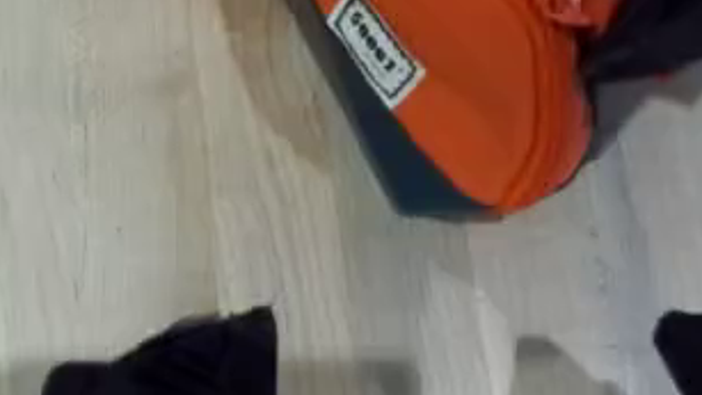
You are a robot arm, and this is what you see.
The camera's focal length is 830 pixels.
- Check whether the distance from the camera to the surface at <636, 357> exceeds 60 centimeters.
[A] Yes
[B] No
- [B] No
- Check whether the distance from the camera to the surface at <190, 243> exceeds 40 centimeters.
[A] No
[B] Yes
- [A] No
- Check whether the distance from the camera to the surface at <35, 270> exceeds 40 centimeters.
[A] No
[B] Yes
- [A] No
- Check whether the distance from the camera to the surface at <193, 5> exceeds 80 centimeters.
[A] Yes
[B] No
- [B] No
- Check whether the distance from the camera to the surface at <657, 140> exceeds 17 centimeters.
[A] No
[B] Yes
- [B] Yes
